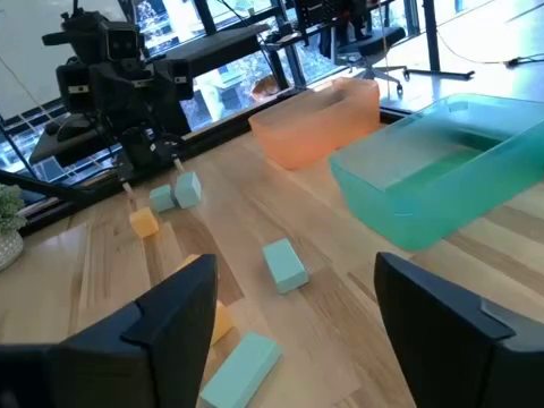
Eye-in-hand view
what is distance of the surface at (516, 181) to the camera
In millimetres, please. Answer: 342 millimetres
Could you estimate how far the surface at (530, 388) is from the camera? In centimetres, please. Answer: 5.2 centimetres
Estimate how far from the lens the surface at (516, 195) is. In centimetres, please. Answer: 35.2 centimetres
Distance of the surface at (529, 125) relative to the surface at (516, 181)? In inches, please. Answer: 2.6 inches
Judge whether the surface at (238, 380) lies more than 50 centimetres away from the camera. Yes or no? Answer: No
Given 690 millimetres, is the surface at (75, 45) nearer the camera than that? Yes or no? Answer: Yes
